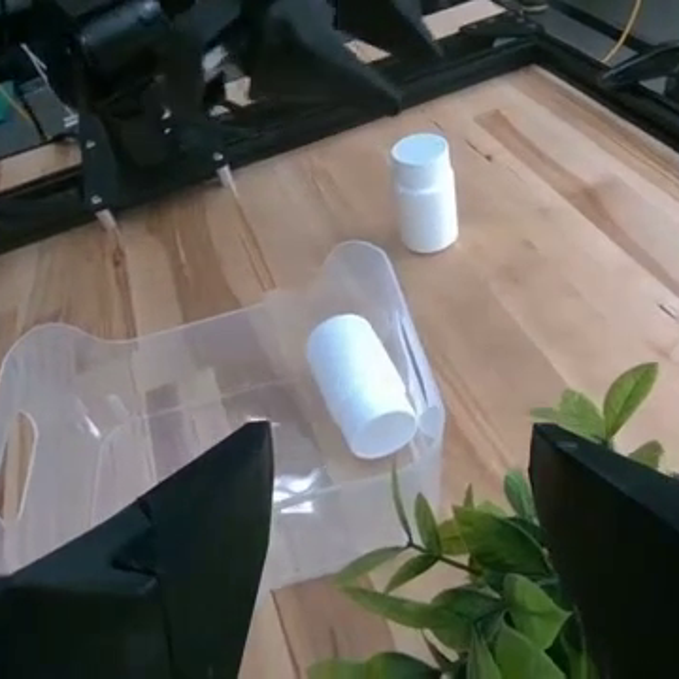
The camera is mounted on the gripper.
what's the forward distance to the smooth white plastic pill bottle from the fingertips along the approach axis
In cm, please. Answer in a sentence.
Answer: In the pointing direction, the distance still to close between the jaws and the smooth white plastic pill bottle is 17.7 centimetres.
Tell me the sideways offset of the smooth white plastic pill bottle relative to the end effector. In cm, please. Answer in a sentence.
Answer: Measured left/right from the fingertips, the smooth white plastic pill bottle sits 0.6 centimetres to the left.
